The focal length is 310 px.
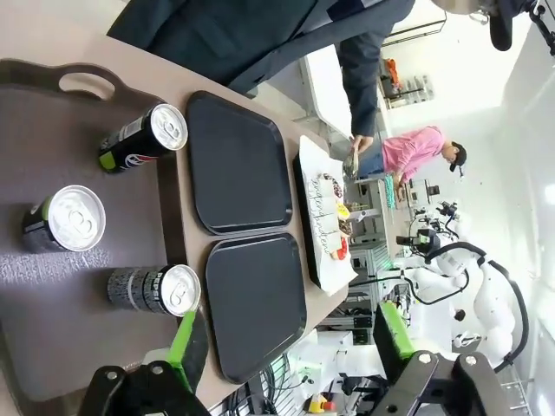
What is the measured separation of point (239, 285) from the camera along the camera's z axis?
56.9cm

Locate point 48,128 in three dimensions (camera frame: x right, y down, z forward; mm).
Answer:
(-266, -97, 288)

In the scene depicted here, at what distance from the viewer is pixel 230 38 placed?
0.568 m

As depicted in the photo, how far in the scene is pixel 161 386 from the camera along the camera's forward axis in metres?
0.091

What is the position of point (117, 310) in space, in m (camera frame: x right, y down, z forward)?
(-0.199, 0.123, 0.344)

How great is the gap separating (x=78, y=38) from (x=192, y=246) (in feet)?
1.185

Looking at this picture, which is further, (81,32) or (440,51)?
(440,51)

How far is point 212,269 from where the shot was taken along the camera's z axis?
1.672 ft

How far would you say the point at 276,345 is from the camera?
641 millimetres

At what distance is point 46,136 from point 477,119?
4807 mm

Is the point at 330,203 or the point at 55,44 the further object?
the point at 330,203

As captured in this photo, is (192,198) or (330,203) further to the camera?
(330,203)

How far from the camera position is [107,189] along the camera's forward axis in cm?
35.7

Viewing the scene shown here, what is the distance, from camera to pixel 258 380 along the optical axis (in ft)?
2.601

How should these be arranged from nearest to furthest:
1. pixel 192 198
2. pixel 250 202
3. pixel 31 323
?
1. pixel 31 323
2. pixel 192 198
3. pixel 250 202

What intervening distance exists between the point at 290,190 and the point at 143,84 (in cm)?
46.1

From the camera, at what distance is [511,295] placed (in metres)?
0.848

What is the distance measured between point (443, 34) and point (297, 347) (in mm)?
4789

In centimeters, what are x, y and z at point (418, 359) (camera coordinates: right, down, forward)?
(4.1, 4.2, 7.8)

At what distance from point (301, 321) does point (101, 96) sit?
651 millimetres

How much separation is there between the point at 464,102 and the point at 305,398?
439.9 cm

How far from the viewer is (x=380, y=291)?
258.0cm

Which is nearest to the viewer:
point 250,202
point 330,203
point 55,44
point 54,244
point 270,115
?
point 54,244
